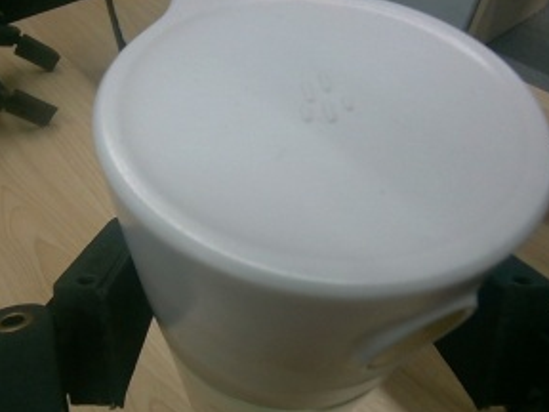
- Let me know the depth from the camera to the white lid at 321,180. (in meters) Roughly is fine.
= 0.06
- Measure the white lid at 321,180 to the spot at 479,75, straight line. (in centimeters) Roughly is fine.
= 3
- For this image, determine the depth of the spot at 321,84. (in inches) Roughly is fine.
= 3
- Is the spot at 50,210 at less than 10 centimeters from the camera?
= No
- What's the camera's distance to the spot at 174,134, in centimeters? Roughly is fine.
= 6
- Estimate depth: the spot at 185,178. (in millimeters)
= 56
